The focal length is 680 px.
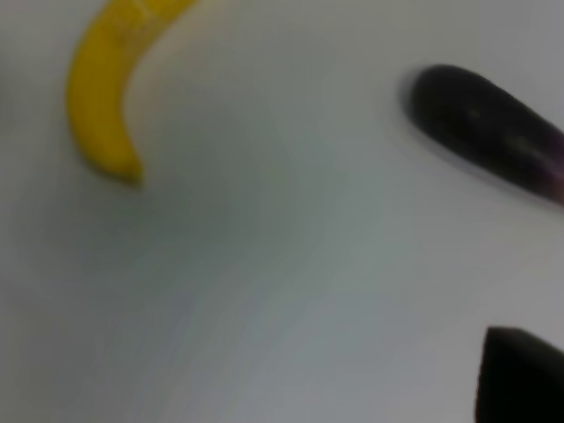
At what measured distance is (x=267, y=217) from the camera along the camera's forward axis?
0.427 meters

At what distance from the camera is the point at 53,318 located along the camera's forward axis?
402mm

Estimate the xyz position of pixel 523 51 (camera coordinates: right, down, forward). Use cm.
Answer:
(16.2, -10.7, 47.1)

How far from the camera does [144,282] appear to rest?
1.348ft

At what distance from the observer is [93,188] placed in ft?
1.414

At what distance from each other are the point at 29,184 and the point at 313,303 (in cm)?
19.2

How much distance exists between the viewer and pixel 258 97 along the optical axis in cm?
45.5

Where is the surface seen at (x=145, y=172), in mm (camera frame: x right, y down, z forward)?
(-86, -25, 435)

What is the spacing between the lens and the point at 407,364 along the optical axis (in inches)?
15.59

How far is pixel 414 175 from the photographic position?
43.8 centimetres

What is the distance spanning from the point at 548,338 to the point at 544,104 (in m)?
0.154

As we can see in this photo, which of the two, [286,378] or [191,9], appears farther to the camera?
[191,9]

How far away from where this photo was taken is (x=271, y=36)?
1.551 ft

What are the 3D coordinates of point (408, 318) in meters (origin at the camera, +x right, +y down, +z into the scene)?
(0.075, 0.064, 0.405)

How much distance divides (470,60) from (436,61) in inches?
0.91

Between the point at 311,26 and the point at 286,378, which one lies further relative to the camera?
the point at 311,26

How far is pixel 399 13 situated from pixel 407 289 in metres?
0.196

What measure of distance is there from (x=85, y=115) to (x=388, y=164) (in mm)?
190

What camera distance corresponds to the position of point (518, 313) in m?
0.407
